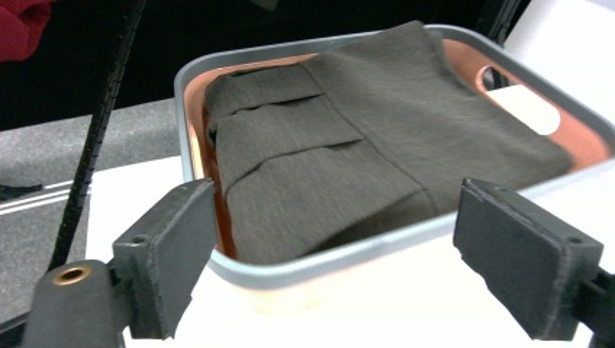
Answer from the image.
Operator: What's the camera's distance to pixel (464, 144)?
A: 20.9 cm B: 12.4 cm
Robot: A: 20.9 cm
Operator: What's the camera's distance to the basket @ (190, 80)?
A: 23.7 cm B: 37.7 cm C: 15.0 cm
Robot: A: 23.7 cm
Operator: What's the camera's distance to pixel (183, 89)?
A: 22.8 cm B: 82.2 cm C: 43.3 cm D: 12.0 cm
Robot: A: 22.8 cm
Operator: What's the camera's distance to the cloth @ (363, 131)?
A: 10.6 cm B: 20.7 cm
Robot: B: 20.7 cm
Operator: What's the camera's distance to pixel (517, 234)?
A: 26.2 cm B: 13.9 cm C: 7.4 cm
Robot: C: 7.4 cm
